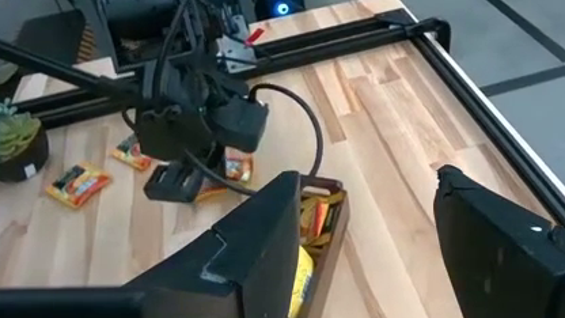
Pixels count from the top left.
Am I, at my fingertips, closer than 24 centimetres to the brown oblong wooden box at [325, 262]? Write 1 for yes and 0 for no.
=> 0
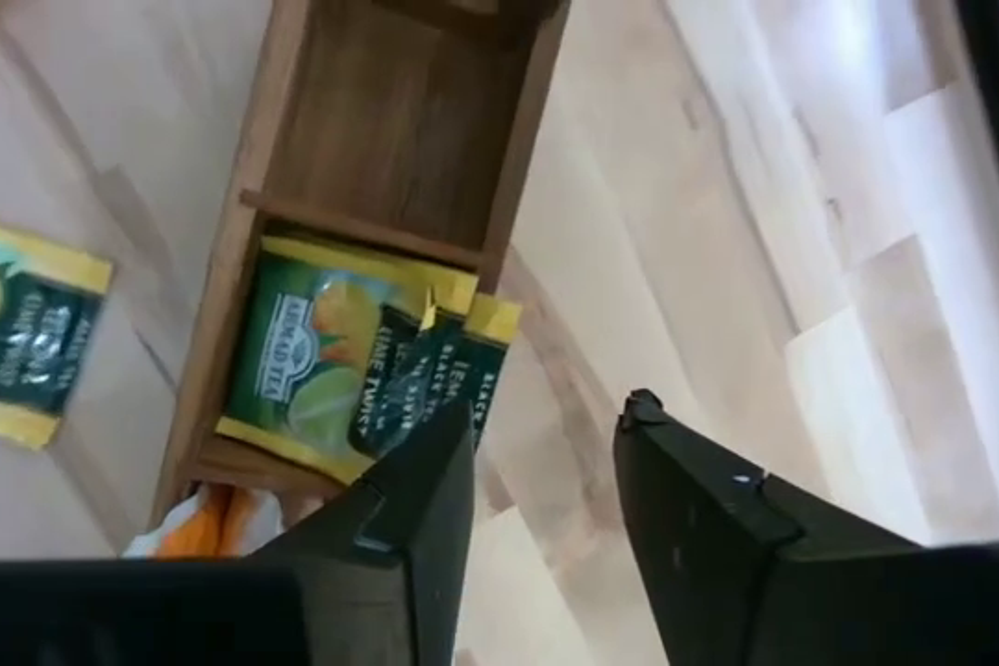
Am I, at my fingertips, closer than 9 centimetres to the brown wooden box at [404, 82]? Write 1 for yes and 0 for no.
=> 0
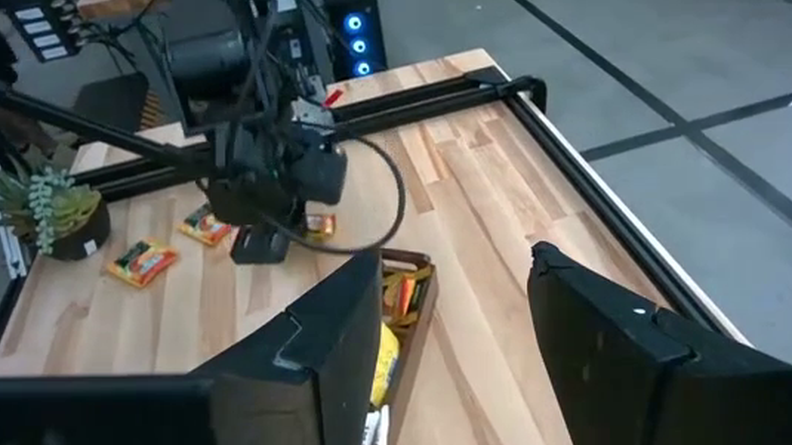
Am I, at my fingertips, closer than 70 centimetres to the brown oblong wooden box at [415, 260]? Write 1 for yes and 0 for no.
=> 1
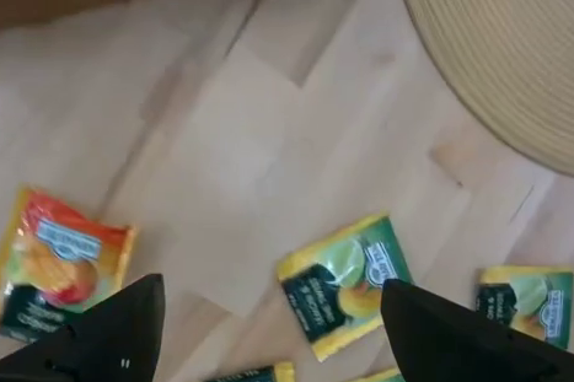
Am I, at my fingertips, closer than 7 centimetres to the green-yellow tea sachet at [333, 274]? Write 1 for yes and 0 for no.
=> 0
